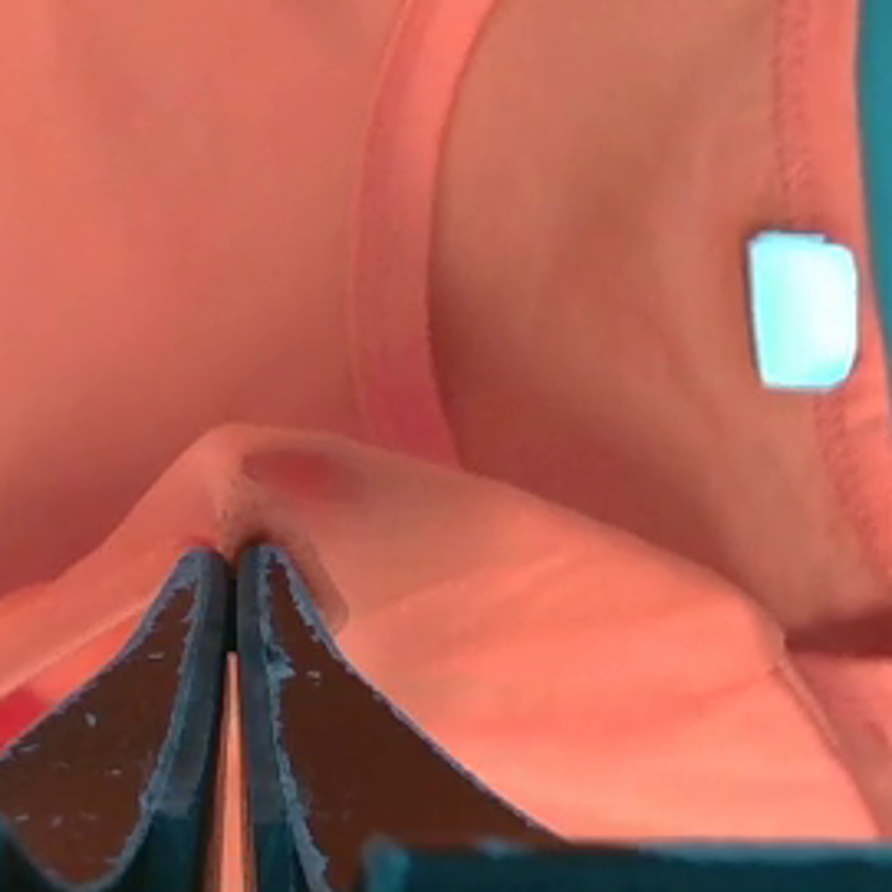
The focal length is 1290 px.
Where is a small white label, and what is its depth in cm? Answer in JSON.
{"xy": [801, 307], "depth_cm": 22.1}
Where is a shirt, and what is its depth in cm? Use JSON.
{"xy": [251, 324], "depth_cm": 25.1}
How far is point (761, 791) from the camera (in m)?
0.230
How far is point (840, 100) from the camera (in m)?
0.213
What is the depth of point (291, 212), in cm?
24.3
